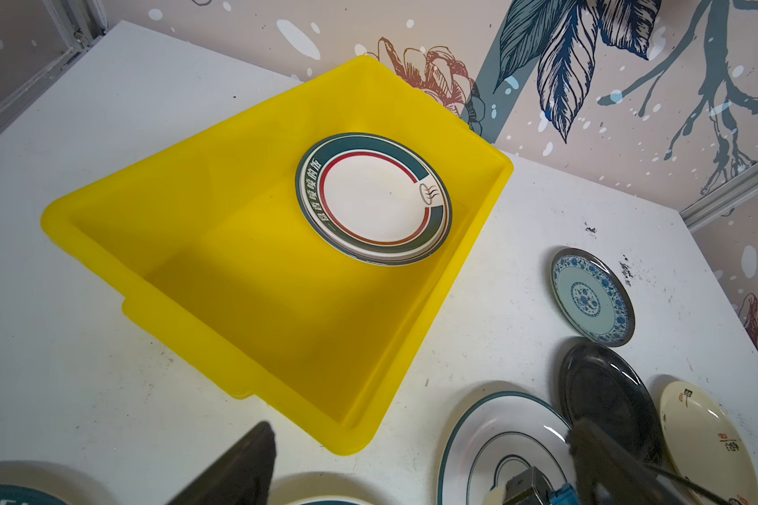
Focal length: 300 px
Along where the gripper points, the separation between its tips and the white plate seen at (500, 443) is 136 millimetres.
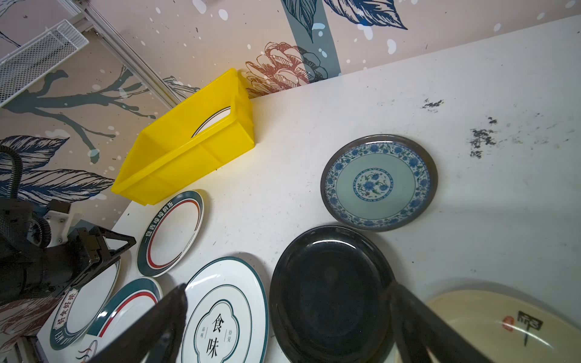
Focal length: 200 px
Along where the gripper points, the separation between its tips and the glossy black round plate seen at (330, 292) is 101 millimetres.
